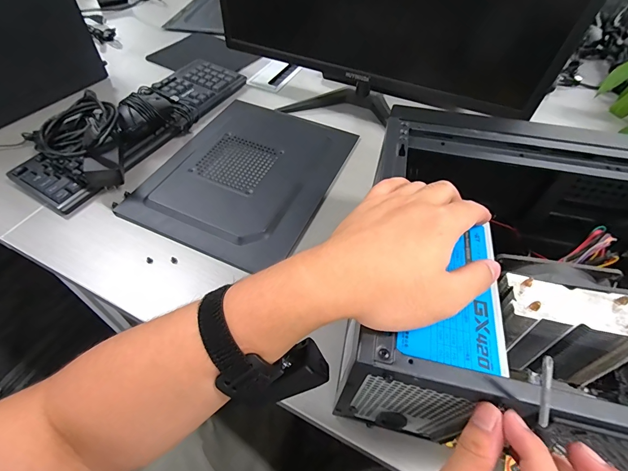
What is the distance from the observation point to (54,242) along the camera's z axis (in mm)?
442

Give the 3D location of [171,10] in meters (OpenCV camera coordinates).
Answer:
(-0.411, -0.644, 0.937)

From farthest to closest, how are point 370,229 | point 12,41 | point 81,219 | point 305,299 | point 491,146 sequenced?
point 12,41
point 81,219
point 491,146
point 370,229
point 305,299

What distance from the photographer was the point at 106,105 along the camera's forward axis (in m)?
0.520

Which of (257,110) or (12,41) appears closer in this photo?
(257,110)

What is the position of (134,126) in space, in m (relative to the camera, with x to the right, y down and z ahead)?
(-0.293, -0.176, 0.525)

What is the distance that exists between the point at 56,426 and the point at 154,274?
0.746 feet

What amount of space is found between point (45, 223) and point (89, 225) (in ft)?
0.217

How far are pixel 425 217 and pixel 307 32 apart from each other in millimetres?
734

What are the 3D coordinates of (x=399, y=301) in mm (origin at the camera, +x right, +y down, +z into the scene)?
(48, 38, 197)

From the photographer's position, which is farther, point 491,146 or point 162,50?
point 162,50

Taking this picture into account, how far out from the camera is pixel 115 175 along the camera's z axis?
1.542 feet

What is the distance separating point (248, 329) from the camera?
0.667ft

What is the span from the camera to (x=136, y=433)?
0.211m

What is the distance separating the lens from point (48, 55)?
0.810 m

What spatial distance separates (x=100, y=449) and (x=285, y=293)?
0.166 metres

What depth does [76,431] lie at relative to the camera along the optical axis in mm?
215

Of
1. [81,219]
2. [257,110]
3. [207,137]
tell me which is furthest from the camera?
[257,110]

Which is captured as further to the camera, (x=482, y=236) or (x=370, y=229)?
(x=482, y=236)

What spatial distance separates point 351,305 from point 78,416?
200mm

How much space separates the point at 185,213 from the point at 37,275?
1.092 m

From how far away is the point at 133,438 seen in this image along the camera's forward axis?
0.211 metres

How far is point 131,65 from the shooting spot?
76.0 cm
